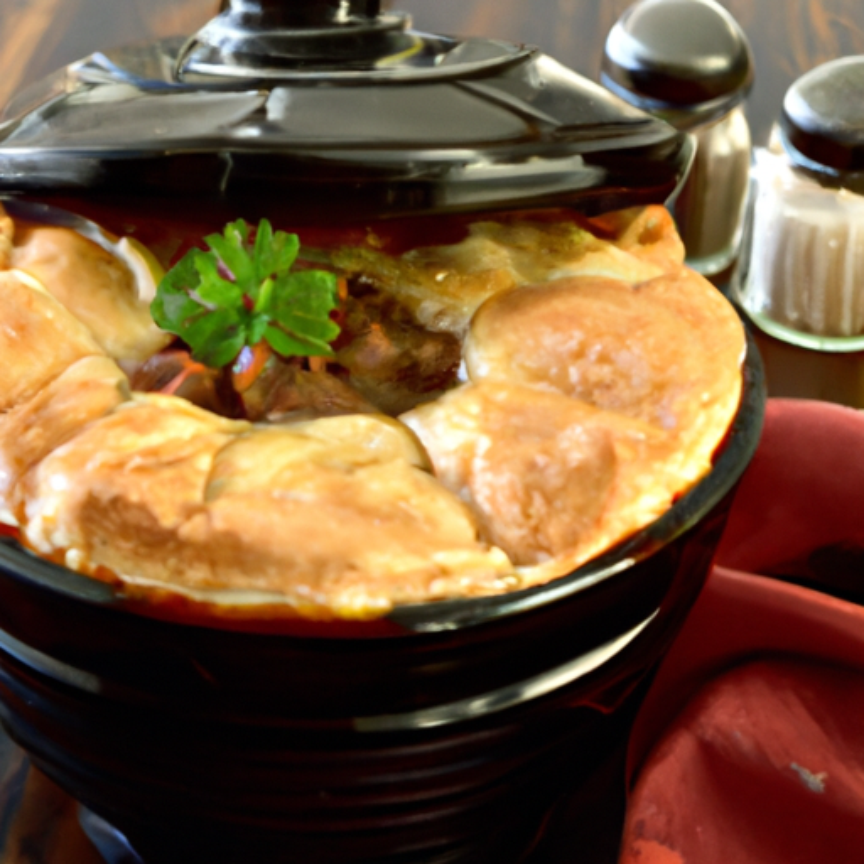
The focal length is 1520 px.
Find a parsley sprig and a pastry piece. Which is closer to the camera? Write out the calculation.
Parsley sprig: at (247, 297), depth ≈ 31.2 cm
Pastry piece: at (255, 510), depth ≈ 28.4 cm
Depths: 28.4 < 31.2
Answer: pastry piece
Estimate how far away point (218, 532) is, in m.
0.28
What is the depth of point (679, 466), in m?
0.30
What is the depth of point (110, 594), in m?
0.28
